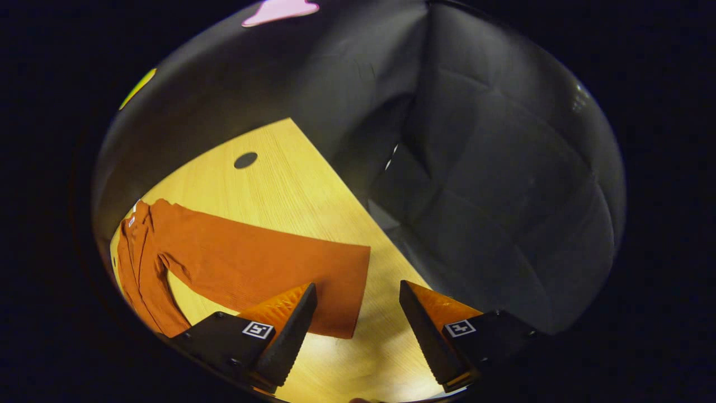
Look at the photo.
more distant of the spot at pixel (241, 251) / the spot at pixel (436, 101): spot at pixel (436, 101)
more distant of the spot at pixel (342, 126) / the spot at pixel (378, 291): spot at pixel (342, 126)
more distant of the spot at pixel (392, 142) / the spot at pixel (452, 235): spot at pixel (392, 142)
viewer distance to the spot at pixel (465, 87) (millimeters): 302
3D distance between the spot at pixel (241, 251) and the spot at pixel (452, 235) (millimeters): 571
